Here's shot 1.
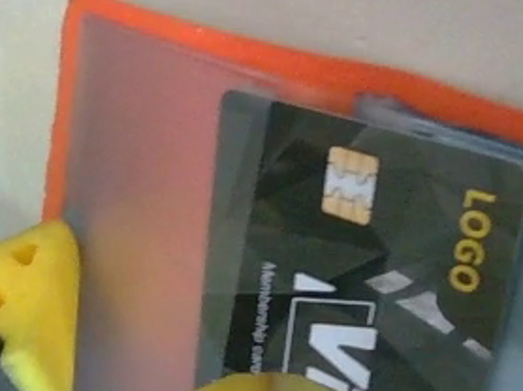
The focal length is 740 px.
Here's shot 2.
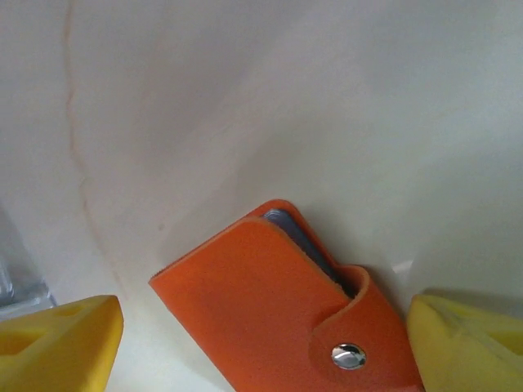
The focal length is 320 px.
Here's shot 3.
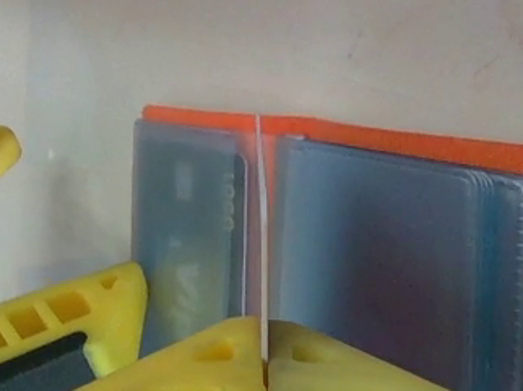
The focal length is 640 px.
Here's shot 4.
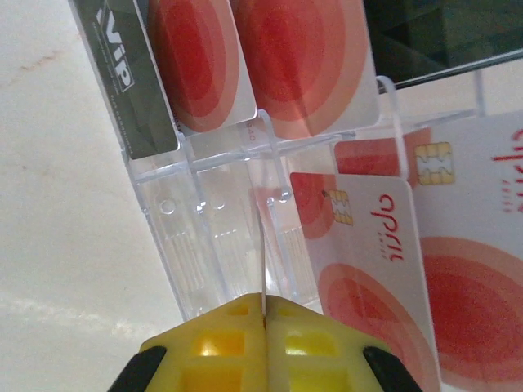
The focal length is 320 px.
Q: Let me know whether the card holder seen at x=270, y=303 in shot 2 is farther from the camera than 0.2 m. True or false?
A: false
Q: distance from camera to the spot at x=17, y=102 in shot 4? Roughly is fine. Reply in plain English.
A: It's roughly 0.14 m from the lens.
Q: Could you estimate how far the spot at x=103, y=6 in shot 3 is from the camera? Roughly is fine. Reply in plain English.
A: 0.24 m, roughly.
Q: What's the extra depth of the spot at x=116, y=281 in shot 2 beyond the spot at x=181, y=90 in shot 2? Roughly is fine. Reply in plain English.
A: The gap is 0.05 m.
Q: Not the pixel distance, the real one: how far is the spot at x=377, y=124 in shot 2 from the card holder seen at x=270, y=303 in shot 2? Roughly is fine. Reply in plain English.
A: That's roughly 0.06 m.
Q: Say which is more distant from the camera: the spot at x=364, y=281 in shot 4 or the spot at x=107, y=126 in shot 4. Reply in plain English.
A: The spot at x=107, y=126 in shot 4 is further.
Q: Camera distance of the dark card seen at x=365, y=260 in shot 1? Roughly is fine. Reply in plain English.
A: Maybe 0.13 m.
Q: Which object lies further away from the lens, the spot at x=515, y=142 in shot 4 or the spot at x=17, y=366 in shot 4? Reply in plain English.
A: The spot at x=17, y=366 in shot 4 is the farther one.
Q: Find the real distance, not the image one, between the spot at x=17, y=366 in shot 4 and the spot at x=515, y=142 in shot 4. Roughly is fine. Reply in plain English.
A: About 0.23 m apart.
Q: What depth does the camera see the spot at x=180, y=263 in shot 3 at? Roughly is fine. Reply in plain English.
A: Its depth is about 0.20 m.
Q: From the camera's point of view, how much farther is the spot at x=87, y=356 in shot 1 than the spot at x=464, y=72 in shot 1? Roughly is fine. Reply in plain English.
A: 0.07 m, approximately.
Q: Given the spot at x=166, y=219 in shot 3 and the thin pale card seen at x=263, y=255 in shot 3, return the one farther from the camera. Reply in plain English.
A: Probably the spot at x=166, y=219 in shot 3.
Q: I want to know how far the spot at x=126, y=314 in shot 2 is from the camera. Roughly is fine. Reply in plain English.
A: Looks like 0.16 m.
